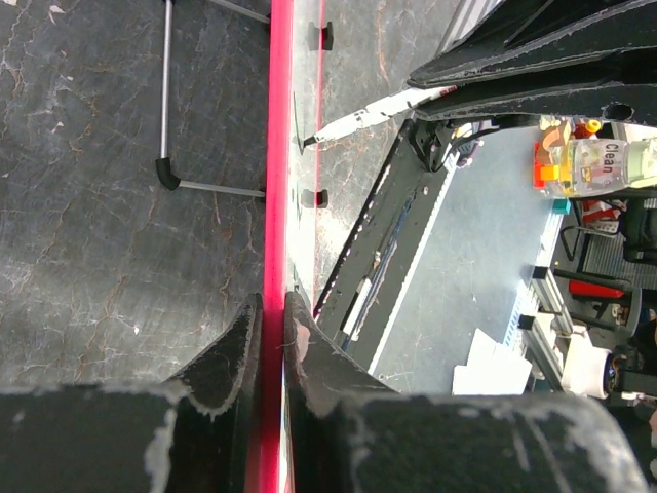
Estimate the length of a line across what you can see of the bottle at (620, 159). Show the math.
True size ≈ 9.2 cm
Edges: (619, 140), (622, 188)
Apparent size = √((622 - 619)² + (188 - 140)²) = 48 px
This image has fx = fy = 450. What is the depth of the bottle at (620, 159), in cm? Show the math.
Distance from the camera = focal length · true size / apparent size = 450 · 9.2 / 48 = 86.2 cm
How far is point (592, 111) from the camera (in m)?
0.182
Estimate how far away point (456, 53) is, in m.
0.201
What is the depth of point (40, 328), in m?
0.284
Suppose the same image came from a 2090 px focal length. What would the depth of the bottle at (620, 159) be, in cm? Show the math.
Distance from the camera = focal length · true size / apparent size = 2090 · 9.2 / 48 = 400.6 cm
